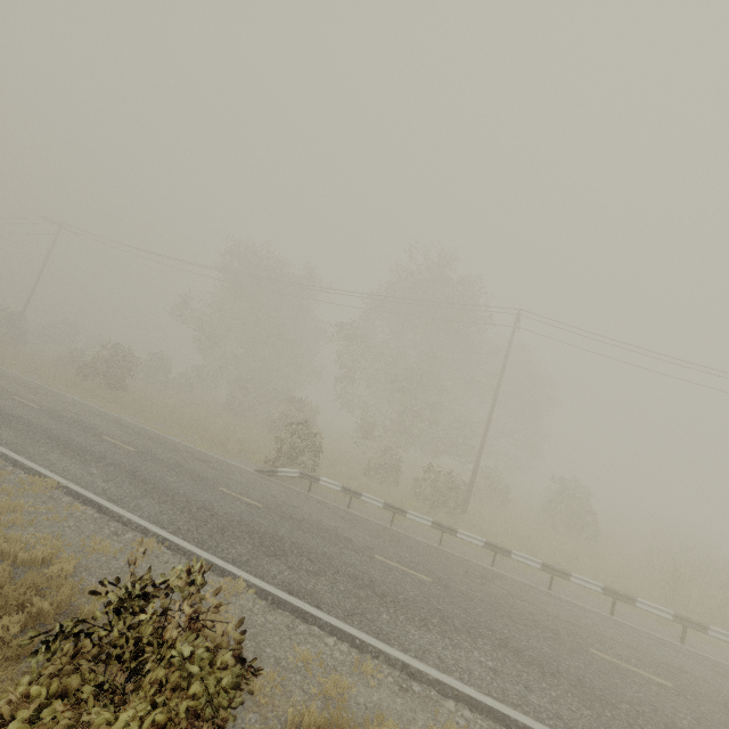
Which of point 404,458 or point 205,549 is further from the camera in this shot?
point 404,458

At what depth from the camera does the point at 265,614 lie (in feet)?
23.9

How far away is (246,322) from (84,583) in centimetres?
2879

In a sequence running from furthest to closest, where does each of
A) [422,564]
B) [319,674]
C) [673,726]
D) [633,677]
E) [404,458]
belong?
[404,458] → [422,564] → [633,677] → [673,726] → [319,674]

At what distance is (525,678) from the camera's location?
739 centimetres

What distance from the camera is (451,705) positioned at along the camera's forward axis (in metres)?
6.33

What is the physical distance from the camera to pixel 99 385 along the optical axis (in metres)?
25.7

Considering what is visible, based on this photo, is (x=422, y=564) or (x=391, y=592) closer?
(x=391, y=592)

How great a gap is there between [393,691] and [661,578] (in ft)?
60.3

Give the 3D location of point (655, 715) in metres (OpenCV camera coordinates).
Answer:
(5.89, 7.11, 7.38)

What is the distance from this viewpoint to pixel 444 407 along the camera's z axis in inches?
1105

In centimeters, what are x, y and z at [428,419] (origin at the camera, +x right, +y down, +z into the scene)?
(437, 375, 2473)

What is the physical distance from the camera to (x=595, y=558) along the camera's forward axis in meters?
18.4

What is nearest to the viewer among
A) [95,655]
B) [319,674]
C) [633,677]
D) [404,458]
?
[95,655]

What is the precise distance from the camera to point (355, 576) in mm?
9383

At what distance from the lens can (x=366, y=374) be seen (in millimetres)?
28719

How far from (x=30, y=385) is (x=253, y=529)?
707 inches

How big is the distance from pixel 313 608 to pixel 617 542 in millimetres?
26869

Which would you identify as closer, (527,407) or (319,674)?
(319,674)

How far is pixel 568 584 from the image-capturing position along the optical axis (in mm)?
14234
